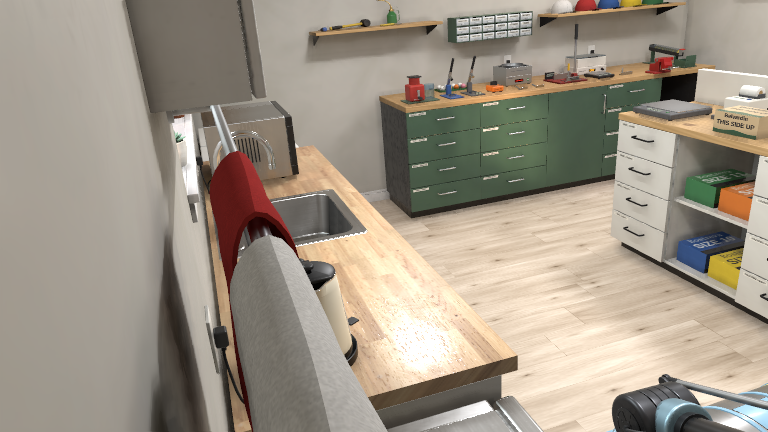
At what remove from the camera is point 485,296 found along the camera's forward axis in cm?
331.5

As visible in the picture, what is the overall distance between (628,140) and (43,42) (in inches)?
142.06

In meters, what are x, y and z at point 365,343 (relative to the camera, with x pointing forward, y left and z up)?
(1.356, 0.044, -0.303)

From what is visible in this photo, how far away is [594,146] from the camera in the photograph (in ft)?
15.684

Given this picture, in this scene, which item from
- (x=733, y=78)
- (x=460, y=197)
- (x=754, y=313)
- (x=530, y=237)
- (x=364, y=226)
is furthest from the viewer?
(x=460, y=197)

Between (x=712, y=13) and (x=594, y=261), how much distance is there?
120.38 inches

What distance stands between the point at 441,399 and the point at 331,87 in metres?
3.630

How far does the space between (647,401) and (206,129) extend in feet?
6.548

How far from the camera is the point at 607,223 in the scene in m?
4.168

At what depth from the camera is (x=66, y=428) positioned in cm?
18.9

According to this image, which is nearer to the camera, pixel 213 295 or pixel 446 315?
pixel 446 315

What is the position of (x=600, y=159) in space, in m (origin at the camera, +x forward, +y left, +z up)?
(4.845, -1.841, 0.480)

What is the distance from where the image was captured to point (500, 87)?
442.3 cm

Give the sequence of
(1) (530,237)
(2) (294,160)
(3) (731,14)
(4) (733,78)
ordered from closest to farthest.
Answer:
1. (2) (294,160)
2. (4) (733,78)
3. (1) (530,237)
4. (3) (731,14)

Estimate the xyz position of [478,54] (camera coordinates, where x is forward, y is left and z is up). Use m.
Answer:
(4.845, -0.803, 1.373)

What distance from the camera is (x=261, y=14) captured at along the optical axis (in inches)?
165.22

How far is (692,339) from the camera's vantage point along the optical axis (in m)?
2.787

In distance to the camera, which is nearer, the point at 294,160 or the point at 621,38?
the point at 294,160

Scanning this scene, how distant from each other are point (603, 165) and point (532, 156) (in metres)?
0.725

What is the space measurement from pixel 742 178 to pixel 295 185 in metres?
2.405

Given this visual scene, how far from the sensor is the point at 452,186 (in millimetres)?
4470

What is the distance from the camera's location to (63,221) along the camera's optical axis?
0.232 metres

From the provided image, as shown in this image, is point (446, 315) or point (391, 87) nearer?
point (446, 315)
